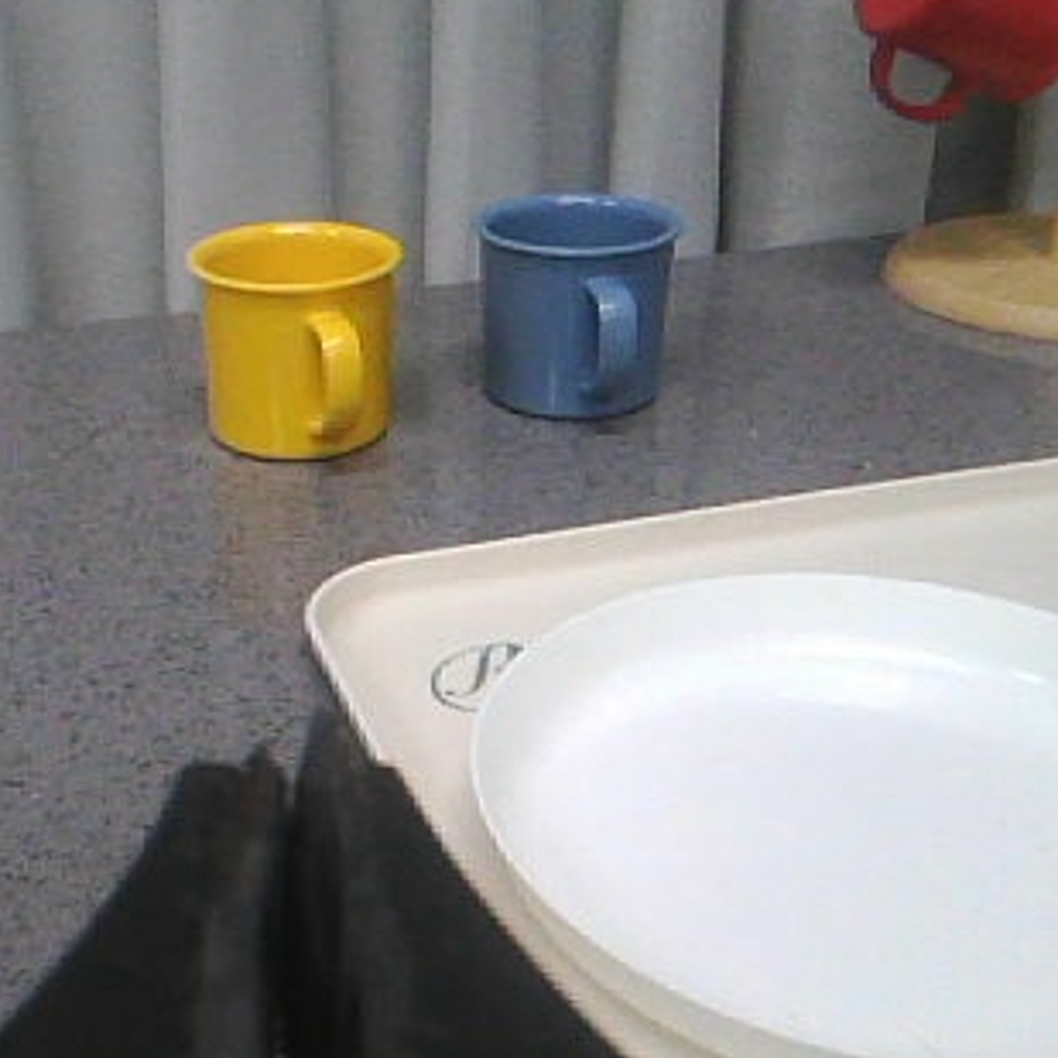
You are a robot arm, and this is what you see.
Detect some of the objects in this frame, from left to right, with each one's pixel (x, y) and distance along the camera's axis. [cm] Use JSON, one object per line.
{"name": "yellow mug", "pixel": [299, 316], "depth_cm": 58.1}
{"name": "blue mug", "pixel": [573, 285], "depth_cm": 60.8}

